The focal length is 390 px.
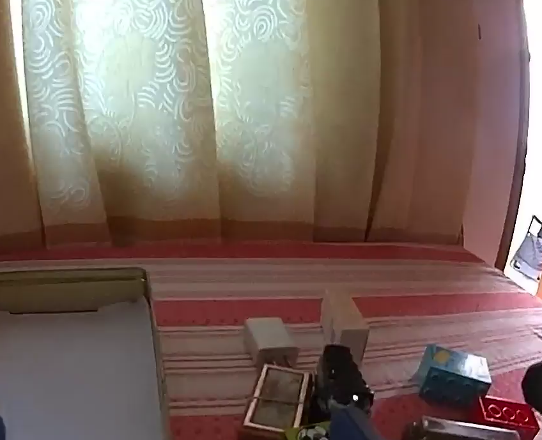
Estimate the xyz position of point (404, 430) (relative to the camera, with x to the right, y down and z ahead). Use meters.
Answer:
(0.104, 0.139, 0.237)

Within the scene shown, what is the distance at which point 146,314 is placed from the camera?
0.342m

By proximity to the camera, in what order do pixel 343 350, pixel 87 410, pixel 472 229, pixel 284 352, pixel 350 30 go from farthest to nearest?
pixel 472 229
pixel 350 30
pixel 284 352
pixel 343 350
pixel 87 410

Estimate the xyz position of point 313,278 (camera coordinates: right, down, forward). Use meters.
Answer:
(0.056, 0.073, 0.500)

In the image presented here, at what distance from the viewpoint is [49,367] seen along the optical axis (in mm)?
251

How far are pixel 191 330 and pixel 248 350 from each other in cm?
6.2

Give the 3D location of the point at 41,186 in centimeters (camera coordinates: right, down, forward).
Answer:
(-29.3, -5.5, 44.8)

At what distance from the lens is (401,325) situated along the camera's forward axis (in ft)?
1.353

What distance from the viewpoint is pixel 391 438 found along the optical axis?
0.243 meters

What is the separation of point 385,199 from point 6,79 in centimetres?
59.2

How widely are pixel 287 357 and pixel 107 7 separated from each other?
484mm

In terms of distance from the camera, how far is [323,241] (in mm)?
653

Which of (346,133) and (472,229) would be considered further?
(472,229)

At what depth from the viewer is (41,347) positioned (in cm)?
27.3

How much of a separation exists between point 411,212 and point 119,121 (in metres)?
0.510

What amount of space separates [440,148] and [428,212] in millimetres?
123

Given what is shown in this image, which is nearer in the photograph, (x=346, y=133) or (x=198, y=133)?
(x=198, y=133)

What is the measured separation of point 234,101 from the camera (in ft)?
1.748

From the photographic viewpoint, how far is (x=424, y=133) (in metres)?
0.635

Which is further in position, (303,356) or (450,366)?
(303,356)

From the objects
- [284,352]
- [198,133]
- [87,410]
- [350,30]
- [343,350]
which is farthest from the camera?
[350,30]

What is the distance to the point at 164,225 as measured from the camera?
543 mm

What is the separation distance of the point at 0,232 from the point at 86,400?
0.346 m
